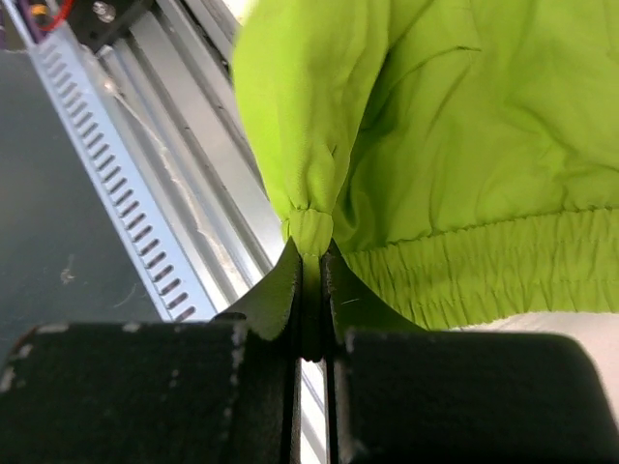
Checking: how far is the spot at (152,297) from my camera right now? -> 11.0 inches
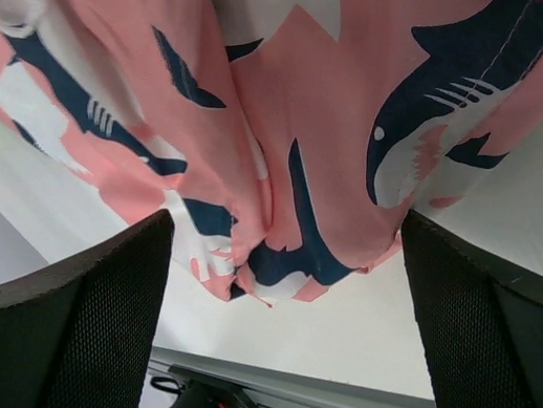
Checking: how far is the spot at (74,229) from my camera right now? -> 17.7 inches
